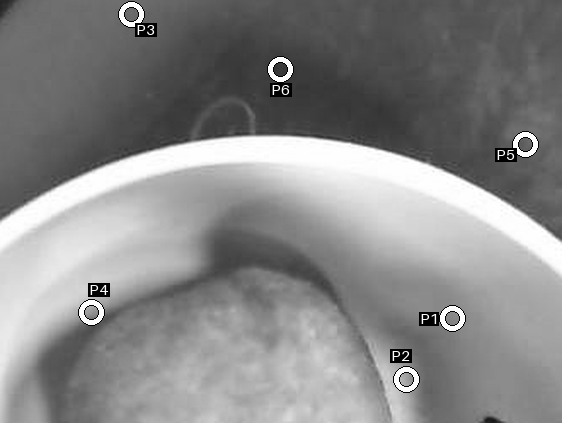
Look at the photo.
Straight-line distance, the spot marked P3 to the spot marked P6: 3.4 cm.
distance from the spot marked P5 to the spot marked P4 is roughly 9.4 cm
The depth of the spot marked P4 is 14.5 cm.
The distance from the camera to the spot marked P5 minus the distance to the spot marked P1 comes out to 2.1 cm.
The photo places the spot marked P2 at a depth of 15.9 cm.
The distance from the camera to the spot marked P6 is 16.5 cm.
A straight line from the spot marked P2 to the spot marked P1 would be 2.3 cm long.
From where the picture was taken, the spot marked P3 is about 16.6 cm away.
